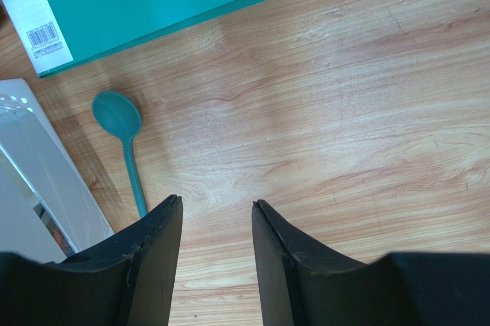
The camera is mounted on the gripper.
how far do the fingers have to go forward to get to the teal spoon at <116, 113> roughly 10.9 cm
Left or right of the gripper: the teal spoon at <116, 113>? left
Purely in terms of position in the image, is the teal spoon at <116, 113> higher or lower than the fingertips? higher
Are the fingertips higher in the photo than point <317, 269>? yes
